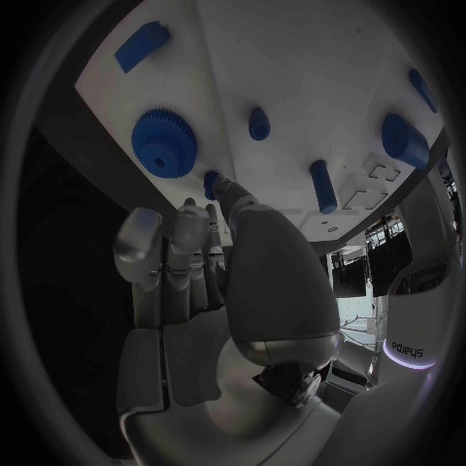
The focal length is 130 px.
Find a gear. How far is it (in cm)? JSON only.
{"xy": [163, 143], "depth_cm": 8.4}
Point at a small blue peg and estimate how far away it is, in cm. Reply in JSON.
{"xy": [210, 181], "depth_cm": 13.2}
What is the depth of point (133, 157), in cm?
11.1
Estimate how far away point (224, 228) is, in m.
0.266
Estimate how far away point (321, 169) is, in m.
0.093
